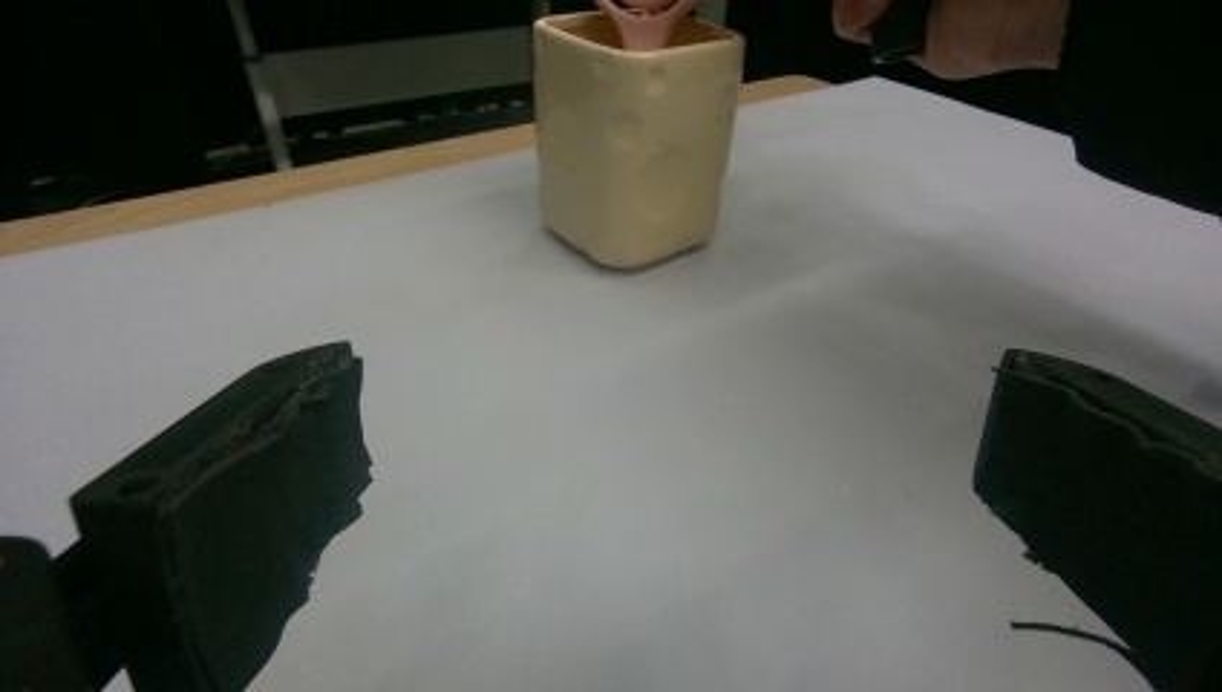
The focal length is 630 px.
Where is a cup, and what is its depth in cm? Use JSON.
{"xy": [635, 108], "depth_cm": 27.6}
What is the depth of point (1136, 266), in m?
0.363
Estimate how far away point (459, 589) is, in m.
0.191
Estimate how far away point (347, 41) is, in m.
1.578
